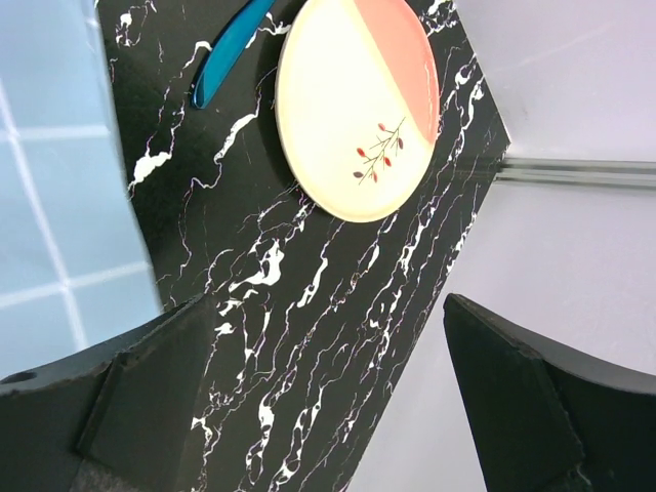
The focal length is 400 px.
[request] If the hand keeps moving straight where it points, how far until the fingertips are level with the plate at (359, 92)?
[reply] Roughly 10.2 inches
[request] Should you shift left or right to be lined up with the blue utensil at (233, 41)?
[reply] Left
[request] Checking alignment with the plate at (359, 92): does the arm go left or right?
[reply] Right
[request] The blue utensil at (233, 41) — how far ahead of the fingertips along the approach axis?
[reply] Roughly 8.2 inches
